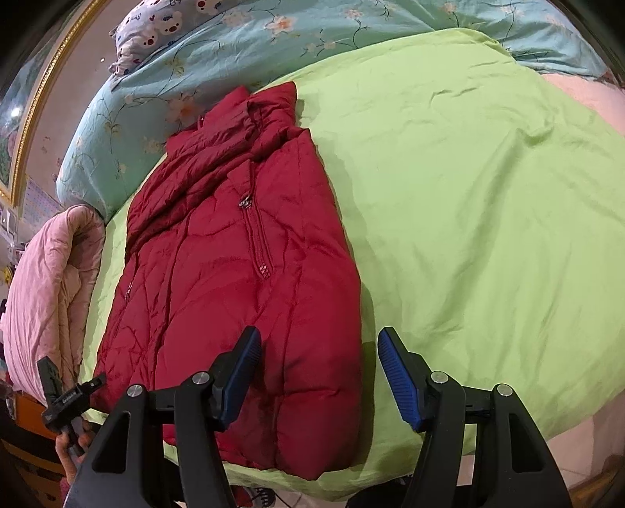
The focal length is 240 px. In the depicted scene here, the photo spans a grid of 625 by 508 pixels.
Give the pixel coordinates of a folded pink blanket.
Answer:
[47,289]

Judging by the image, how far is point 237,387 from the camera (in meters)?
0.077

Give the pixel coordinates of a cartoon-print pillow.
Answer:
[163,27]

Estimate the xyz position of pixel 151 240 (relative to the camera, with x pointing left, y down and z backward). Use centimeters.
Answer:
(30.7, -5.1, -37.0)

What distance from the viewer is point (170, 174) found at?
35.4 centimetres

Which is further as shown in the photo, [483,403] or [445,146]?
[445,146]

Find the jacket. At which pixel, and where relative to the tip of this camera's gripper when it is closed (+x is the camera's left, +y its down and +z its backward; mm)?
[242, 273], offset (57, -32, -46)

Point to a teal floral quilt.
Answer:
[218, 50]

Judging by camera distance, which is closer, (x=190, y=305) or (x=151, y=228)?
(x=190, y=305)

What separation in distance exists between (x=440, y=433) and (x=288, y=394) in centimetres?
6.8

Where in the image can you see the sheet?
(488, 203)

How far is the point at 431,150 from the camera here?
0.633ft

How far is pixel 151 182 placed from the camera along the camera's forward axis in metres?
0.366

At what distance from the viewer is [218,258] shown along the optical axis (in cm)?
21.6

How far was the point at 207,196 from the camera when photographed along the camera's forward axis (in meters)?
0.330

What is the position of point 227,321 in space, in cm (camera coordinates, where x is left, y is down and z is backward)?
(5.6, 3.4, -14.4)

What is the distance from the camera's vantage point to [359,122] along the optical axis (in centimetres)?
27.1

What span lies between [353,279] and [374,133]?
0.670 ft

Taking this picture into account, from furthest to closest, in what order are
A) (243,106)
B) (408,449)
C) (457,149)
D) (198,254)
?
(243,106)
(198,254)
(457,149)
(408,449)

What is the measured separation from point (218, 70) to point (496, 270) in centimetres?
62.6

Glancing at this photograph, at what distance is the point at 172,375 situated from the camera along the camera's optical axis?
0.154m

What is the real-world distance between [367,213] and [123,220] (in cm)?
77.9
